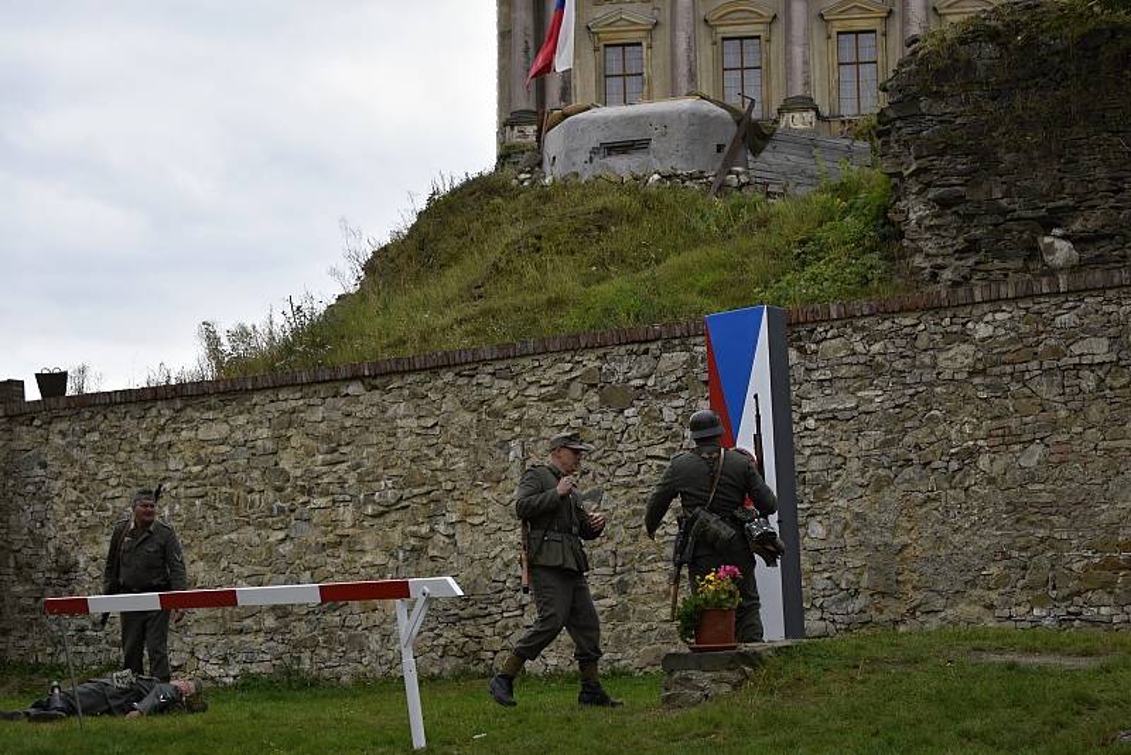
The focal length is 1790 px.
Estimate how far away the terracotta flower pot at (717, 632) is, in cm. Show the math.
Edges: (692, 644), (738, 644)
Real size ≈ 28.2 cm
Size in the image = 738 - 692 = 46 px
Depth = focal length * real size / size in the image = 1790 * 28.2 / 46 = 1097.3 cm
